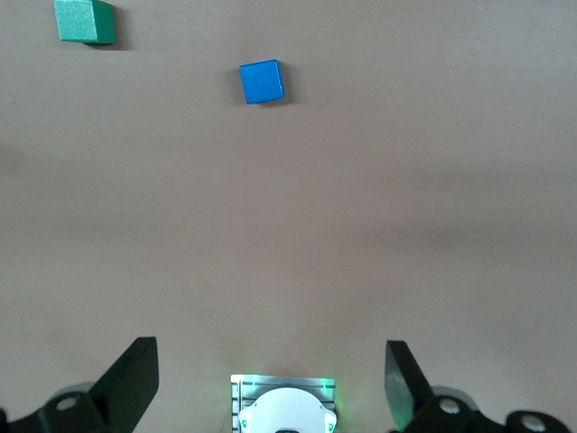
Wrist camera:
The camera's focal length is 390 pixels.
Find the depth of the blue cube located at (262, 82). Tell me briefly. Close to 0.51 m.
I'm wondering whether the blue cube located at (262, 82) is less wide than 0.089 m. yep
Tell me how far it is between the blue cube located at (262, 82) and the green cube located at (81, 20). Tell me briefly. Roughly 0.23 m in a straight line.
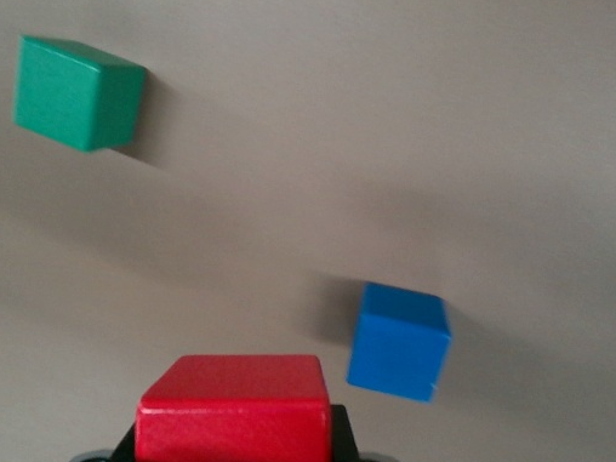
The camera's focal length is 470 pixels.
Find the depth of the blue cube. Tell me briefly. Close to 0.26 m.
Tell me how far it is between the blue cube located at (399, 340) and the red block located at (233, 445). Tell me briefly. Roughly 0.16 m in a straight line.
